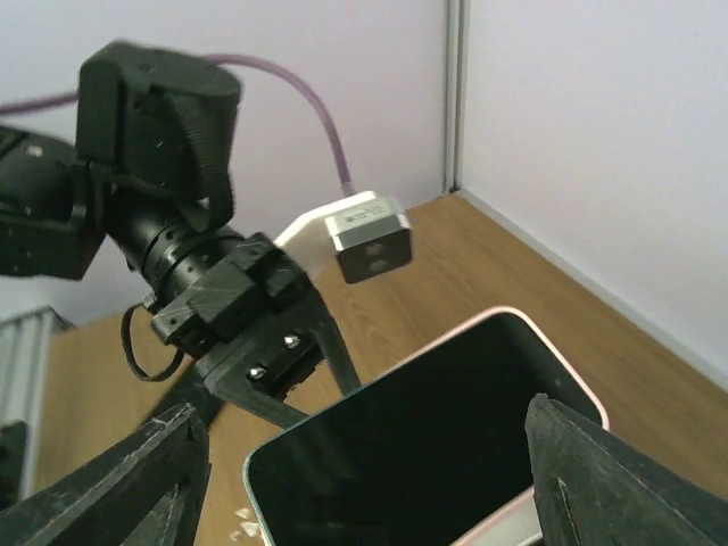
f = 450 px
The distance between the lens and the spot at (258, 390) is 20.4 cm.
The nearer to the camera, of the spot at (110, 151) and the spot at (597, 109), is the spot at (110, 151).
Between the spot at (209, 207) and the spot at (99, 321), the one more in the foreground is the spot at (209, 207).
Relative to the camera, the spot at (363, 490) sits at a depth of 18.0 cm.
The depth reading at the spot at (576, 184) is 60.0 cm.
